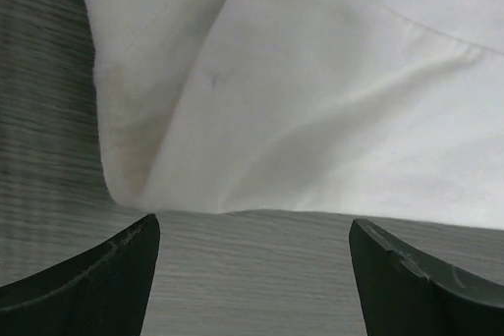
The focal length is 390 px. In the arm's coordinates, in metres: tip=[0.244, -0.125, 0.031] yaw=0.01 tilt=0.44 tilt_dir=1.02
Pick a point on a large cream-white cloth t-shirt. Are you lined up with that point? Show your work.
Large cream-white cloth t-shirt: at (368, 79)
Spot straight below the gripper: (246, 200)
Offset right in the image: about 0.051 m
Offset up in the image: about 0.050 m
Image right, in the arm's axes = (cos(yaw), sin(yaw)) = (cos(0.01), sin(0.01)) = (1.000, 0.010)
Image up, in the arm's axes = (-sin(yaw), cos(yaw)) = (-0.010, 1.000)
Move = offset right * image right + offset up * image up = 0.051 * (1.000, 0.010) + 0.050 * (-0.010, 1.000) = (0.050, 0.051) m
Target = tip + move = (0.244, -0.125) + (0.050, 0.051) = (0.294, -0.074) m
Length of the move = sqrt(0.050^2 + 0.051^2) = 0.071 m
Lined up (within 0.02 m)? 0.071 >= 0.02, so no
